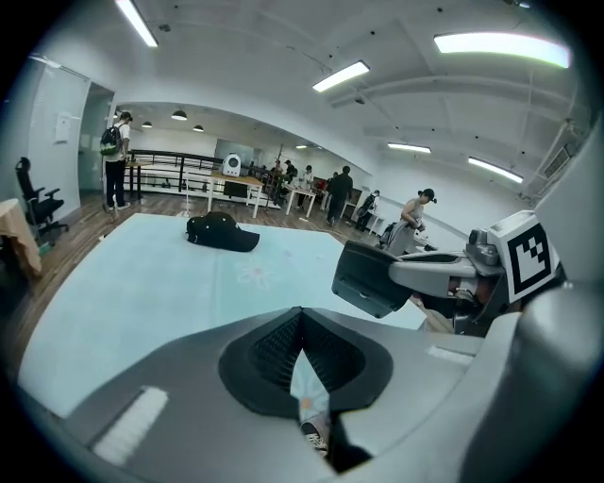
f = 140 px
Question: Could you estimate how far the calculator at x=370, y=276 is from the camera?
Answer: It's 7 in away.

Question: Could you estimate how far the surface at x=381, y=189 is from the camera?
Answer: It's 186 in away.

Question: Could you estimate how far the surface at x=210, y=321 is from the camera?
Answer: It's 10 in away.

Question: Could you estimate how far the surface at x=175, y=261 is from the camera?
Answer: It's 14 in away.

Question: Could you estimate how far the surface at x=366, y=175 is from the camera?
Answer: It's 204 in away.

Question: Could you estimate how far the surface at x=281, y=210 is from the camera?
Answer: It's 156 in away.

